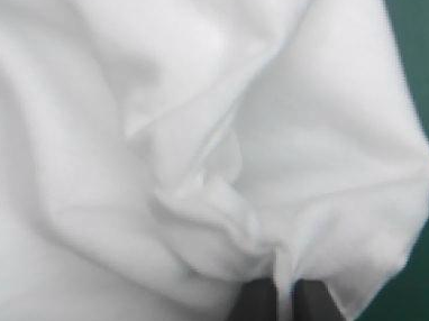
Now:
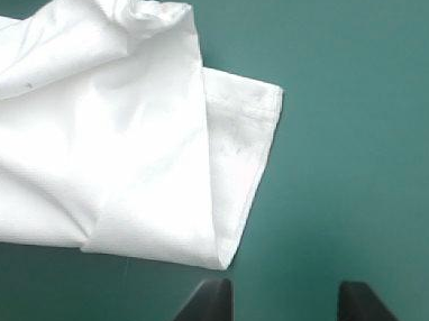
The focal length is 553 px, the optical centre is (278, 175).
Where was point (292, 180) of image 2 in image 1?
out of view
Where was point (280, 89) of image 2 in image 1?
out of view
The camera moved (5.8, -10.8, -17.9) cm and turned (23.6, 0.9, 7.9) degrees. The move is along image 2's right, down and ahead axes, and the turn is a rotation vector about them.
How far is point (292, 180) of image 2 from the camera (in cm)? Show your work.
Same point in image 1: out of view, so can't triangulate
Depth ≈ 33.2 cm
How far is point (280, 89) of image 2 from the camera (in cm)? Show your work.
Same point in image 1: out of view, so can't triangulate
Depth ≈ 33.3 cm
